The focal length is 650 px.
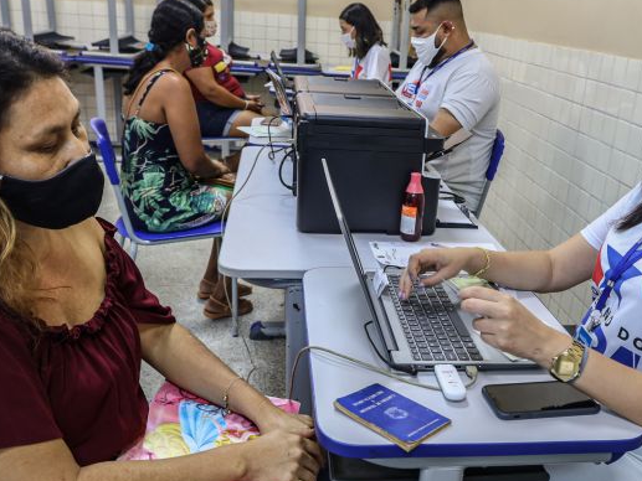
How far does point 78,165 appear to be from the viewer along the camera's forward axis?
1.06 meters

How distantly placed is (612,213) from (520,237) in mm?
2131

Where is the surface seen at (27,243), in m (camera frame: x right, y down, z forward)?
(-0.45, 0.01, 1.07)

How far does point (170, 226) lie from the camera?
8.71ft

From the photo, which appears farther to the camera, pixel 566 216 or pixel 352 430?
pixel 566 216

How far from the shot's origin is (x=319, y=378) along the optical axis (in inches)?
41.8

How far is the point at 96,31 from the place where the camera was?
5795 mm

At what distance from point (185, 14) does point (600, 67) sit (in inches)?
68.9

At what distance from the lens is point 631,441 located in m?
0.92

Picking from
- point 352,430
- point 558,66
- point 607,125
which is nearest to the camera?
point 352,430

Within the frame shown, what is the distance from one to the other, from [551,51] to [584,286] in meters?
1.22

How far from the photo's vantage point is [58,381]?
39.6 inches

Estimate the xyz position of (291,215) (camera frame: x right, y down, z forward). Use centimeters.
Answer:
(-8, -7, 189)

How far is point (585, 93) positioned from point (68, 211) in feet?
7.65

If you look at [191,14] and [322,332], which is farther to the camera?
[191,14]

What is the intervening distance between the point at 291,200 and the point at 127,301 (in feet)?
2.69

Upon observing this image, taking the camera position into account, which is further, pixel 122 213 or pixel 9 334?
pixel 122 213

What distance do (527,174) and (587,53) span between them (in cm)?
84

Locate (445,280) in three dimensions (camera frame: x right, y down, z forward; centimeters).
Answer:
(27, 9, 140)

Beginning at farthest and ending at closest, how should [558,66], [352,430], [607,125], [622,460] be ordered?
1. [558,66]
2. [607,125]
3. [622,460]
4. [352,430]

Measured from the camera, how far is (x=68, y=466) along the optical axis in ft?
3.13

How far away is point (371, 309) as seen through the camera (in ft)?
3.99

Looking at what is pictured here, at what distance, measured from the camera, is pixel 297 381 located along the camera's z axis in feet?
5.20
